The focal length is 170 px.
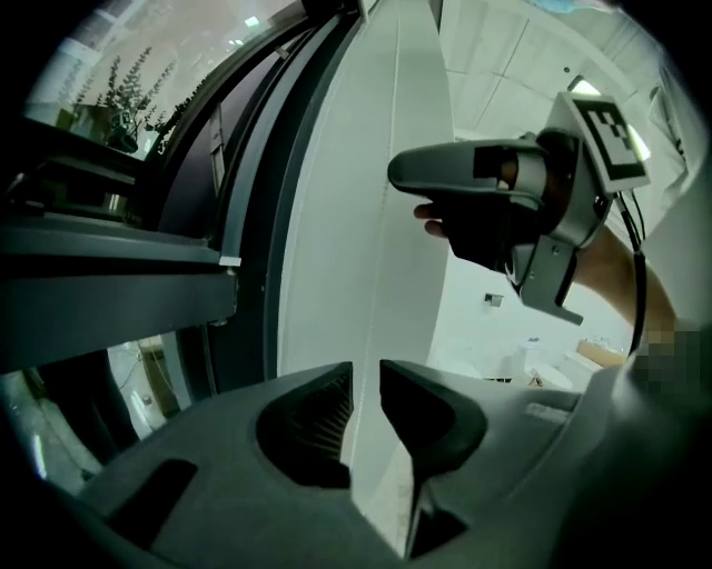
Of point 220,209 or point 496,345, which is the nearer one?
point 220,209

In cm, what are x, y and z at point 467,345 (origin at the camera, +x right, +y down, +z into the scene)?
(113.8, 64.8, 149.9)

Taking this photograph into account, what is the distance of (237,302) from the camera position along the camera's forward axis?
0.704ft

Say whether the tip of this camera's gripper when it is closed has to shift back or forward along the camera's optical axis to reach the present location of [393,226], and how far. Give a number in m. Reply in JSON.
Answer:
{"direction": "forward", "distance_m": 0.099}

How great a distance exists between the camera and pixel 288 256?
0.761 ft

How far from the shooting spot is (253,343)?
0.216 m

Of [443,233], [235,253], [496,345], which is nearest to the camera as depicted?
[443,233]

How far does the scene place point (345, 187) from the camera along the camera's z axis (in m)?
0.216

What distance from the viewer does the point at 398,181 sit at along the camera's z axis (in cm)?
11.3

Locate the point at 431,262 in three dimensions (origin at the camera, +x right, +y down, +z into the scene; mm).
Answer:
(94, -26, 204)

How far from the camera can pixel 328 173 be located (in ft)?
0.718

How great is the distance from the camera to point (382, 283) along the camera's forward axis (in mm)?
216

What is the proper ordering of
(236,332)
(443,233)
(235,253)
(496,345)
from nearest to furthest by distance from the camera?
(443,233) < (235,253) < (236,332) < (496,345)

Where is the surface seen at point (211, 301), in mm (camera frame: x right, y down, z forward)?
(-186, 24, 173)

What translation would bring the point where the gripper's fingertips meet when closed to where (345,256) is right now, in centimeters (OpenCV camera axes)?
(-2.5, -8.9, 11.2)

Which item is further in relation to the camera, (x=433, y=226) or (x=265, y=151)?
(x=265, y=151)

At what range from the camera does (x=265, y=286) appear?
0.679ft

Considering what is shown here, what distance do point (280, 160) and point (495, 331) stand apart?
211.8 cm

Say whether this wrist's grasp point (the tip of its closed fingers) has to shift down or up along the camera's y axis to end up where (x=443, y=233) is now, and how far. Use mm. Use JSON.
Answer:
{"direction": "up", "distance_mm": 99}

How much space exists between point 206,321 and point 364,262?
0.220 meters

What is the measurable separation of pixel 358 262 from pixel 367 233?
0.132 ft

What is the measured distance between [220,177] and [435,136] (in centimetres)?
32.5

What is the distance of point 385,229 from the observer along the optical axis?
0.211 metres

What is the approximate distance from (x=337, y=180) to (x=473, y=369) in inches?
66.58

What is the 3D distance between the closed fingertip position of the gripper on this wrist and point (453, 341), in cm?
181.1

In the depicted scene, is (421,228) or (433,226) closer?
(433,226)

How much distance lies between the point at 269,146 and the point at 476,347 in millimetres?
2091
